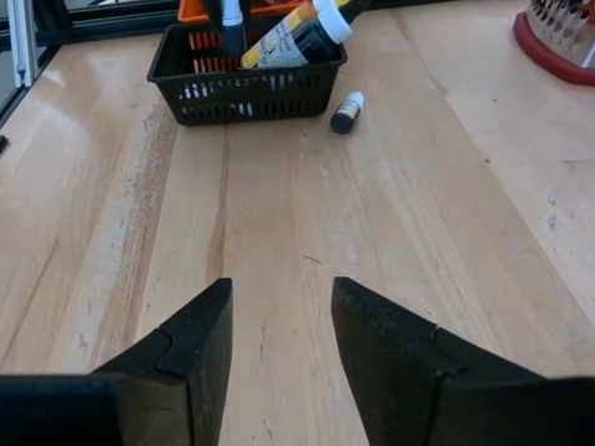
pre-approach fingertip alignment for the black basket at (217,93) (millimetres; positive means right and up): [-31, 41]
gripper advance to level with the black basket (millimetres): 245
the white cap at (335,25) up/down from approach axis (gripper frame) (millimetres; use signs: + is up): 89
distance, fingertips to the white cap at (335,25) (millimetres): 252
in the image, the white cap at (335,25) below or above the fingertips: above
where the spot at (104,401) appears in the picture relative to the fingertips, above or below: below
